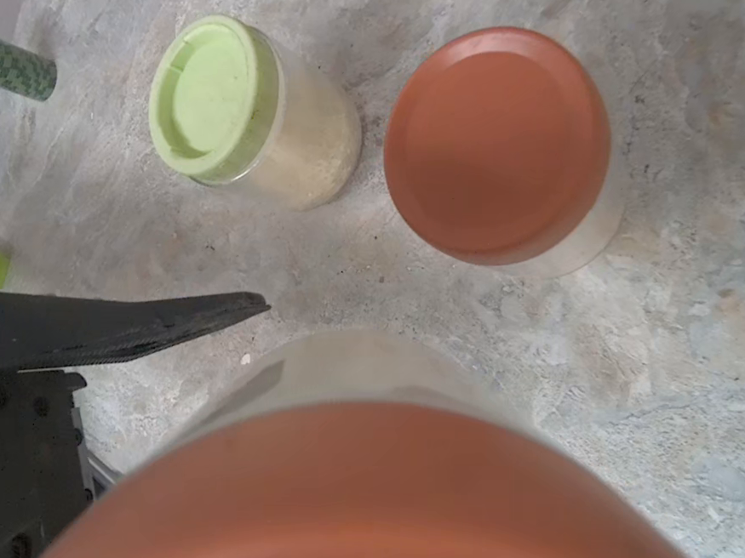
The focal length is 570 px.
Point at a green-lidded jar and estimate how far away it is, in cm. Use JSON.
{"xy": [256, 127], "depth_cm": 28.6}
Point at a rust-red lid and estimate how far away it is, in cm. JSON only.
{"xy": [501, 131], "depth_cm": 21.2}
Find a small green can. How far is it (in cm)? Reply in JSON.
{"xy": [1, 63], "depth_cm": 52.2}
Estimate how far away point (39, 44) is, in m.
0.589
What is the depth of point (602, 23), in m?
0.304
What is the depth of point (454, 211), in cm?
21.9
